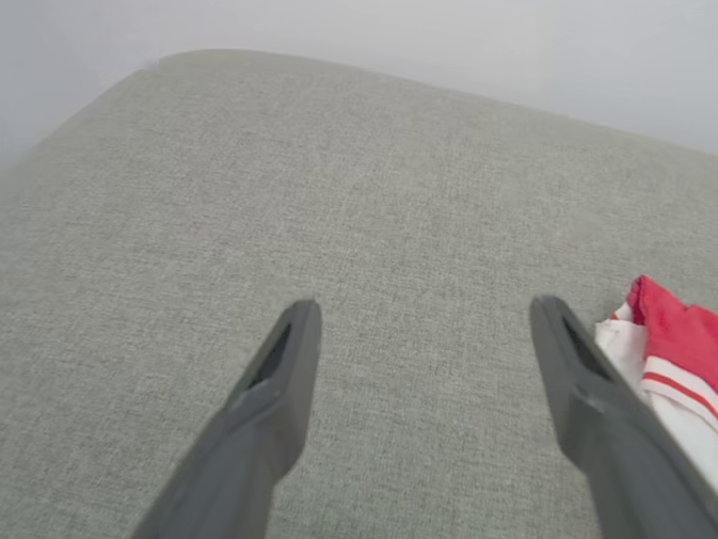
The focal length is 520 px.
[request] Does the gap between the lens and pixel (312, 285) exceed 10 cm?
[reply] Yep.
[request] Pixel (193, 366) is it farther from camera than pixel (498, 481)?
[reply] Yep.
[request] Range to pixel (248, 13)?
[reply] Pixel (248, 13) sits about 59.8 cm away.
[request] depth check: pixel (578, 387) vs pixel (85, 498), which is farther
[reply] Pixel (85, 498) is the farther one.
